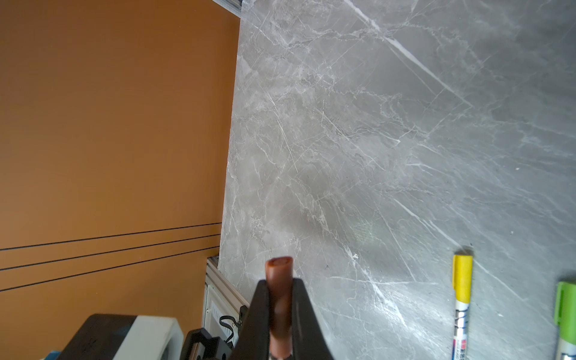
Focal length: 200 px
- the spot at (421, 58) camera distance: 9.1 inches.
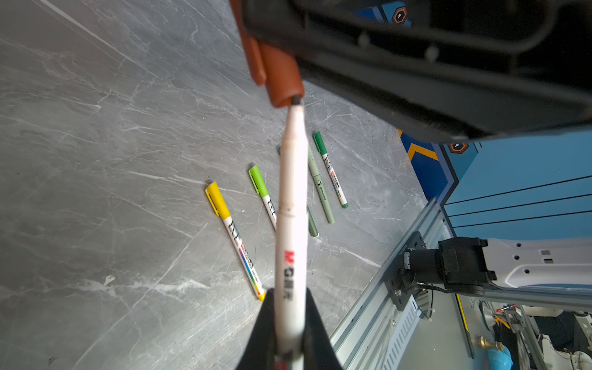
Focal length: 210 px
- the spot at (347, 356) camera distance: 11.9 inches.
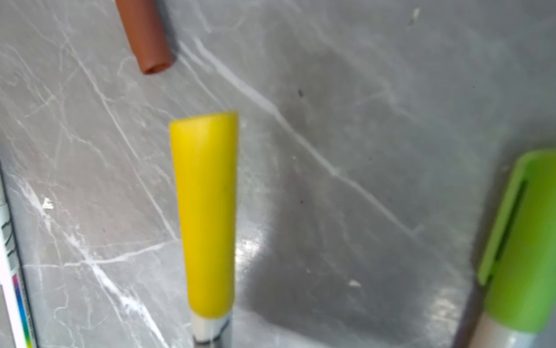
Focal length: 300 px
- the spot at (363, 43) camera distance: 3.4 inches.
